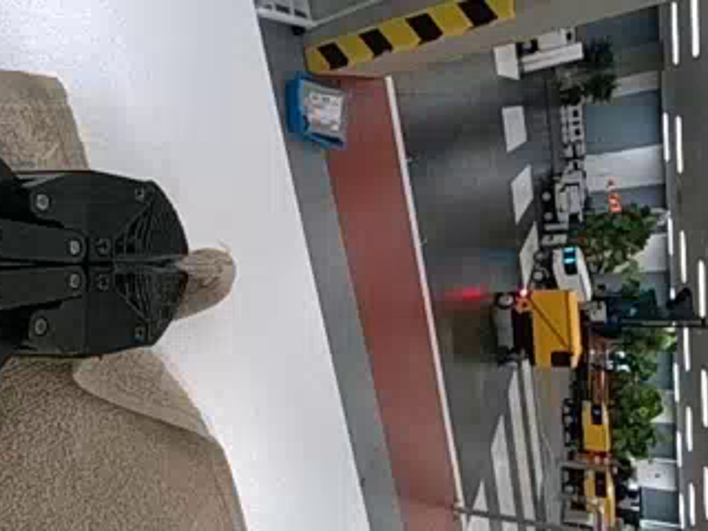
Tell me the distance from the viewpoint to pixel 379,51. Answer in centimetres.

roughly 180.9 cm

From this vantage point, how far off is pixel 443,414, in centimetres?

roughly 314.7 cm

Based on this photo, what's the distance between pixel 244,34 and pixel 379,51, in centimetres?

roughly 162.5 cm

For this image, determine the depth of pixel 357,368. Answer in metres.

roughly 2.122 m

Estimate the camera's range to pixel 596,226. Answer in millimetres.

roughly 8431 mm

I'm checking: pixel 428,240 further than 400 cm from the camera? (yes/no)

no

